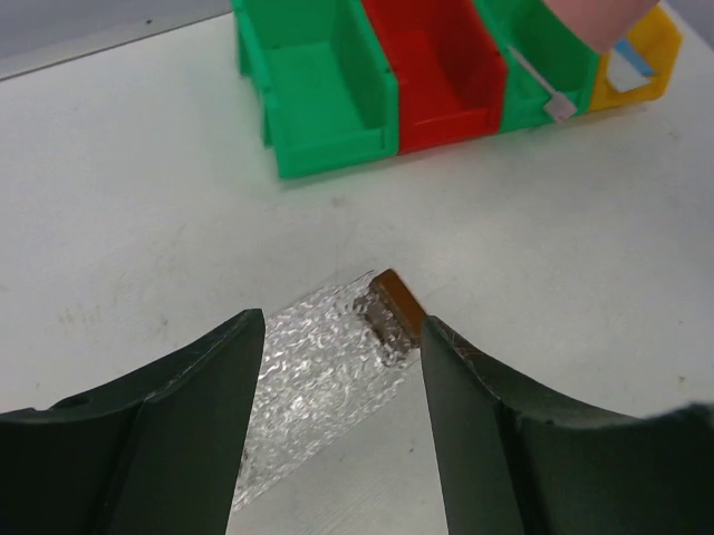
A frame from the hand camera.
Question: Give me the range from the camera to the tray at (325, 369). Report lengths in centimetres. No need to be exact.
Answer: 37 centimeters

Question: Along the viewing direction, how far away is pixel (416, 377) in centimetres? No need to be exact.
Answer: 39 centimeters

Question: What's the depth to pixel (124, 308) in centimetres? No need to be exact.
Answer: 36 centimeters

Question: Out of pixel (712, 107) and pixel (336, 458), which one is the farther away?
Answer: pixel (712, 107)

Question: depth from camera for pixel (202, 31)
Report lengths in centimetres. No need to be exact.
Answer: 47 centimeters

